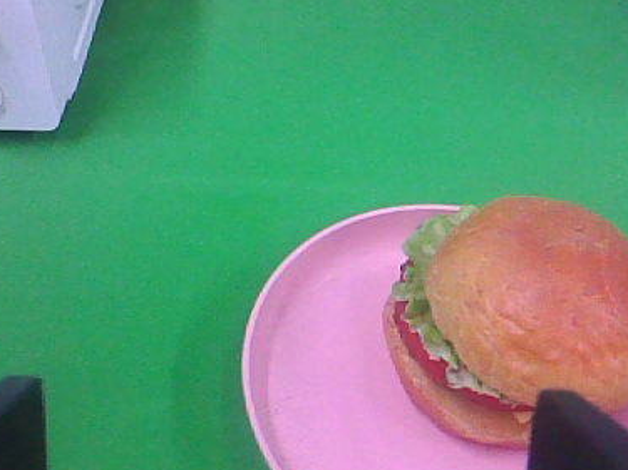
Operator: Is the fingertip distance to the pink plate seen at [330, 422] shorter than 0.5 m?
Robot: yep
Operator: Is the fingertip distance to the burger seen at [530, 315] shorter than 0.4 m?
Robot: yep
